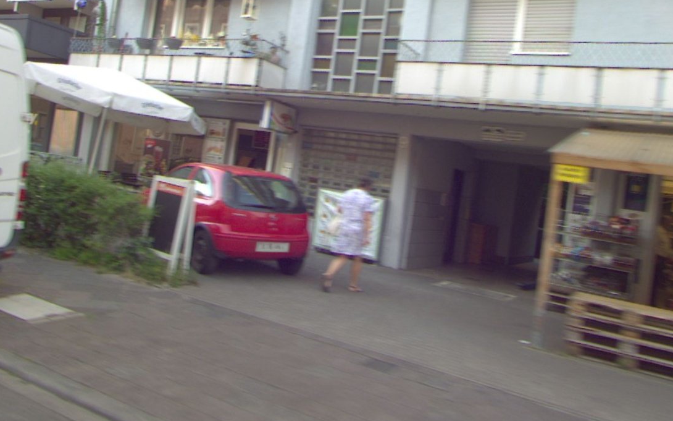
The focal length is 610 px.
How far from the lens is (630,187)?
31.1 ft

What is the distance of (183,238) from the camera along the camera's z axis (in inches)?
289

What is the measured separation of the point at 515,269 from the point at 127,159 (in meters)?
10.2

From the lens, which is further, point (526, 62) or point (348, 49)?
point (348, 49)

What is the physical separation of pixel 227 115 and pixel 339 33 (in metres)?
3.04

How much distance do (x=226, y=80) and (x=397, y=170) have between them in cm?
378

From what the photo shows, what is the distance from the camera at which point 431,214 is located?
1231 cm

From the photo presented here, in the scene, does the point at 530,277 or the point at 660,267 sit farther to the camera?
the point at 530,277

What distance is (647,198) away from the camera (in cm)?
933

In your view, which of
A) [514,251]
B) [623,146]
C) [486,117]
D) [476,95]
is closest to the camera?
[623,146]

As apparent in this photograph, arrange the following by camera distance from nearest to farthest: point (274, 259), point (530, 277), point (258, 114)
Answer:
1. point (274, 259)
2. point (258, 114)
3. point (530, 277)

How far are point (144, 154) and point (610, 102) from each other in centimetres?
1038

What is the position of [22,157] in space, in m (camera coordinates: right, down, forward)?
(-3.03, -0.49, 5.76)

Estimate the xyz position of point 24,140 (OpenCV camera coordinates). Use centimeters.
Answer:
(-303, -66, 578)

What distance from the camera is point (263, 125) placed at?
1141 cm

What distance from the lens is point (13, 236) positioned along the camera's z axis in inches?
228

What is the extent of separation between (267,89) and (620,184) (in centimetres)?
611

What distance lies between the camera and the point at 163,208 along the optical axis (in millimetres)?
7511

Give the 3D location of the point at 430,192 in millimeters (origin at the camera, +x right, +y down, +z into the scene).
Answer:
(1846, -349, 12086)

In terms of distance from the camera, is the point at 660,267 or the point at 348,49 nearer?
the point at 660,267

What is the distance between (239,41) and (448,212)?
5.63m

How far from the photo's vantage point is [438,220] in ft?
41.6

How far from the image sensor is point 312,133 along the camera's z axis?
12.5m
